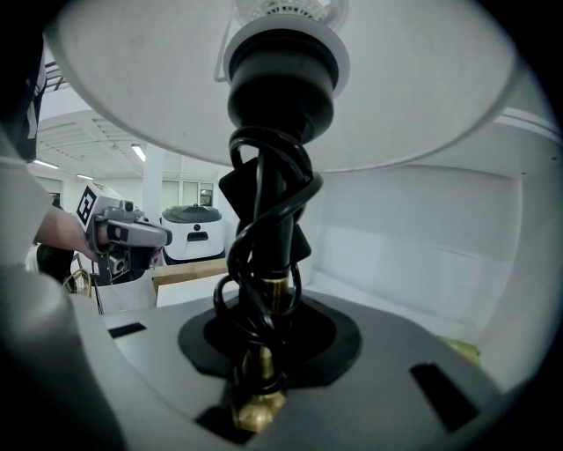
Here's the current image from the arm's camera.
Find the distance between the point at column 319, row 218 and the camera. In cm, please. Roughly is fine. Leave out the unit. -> 54
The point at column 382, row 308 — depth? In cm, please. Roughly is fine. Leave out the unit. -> 33
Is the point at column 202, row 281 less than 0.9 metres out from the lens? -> yes
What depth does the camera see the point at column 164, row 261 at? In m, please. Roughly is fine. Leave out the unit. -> 0.85
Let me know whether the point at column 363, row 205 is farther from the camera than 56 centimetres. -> no
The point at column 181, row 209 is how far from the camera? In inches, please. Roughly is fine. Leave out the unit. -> 36
